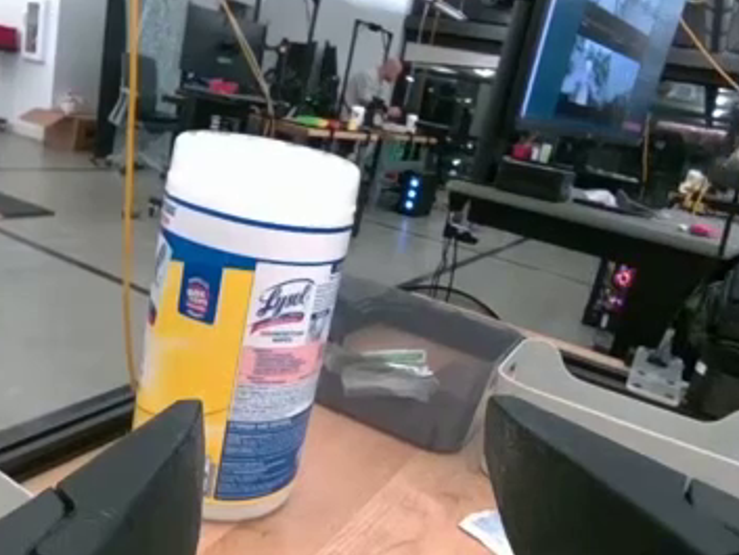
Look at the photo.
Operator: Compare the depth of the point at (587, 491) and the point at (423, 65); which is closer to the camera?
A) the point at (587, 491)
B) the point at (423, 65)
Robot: A
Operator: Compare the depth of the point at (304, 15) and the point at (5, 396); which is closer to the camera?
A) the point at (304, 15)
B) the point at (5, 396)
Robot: B
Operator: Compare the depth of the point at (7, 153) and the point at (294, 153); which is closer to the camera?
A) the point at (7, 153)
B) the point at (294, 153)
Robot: B
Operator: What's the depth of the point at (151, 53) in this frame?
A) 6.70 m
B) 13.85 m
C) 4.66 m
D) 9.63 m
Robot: C
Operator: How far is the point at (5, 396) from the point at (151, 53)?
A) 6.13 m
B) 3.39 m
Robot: B
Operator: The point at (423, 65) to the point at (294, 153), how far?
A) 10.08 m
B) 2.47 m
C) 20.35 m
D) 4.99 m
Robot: D
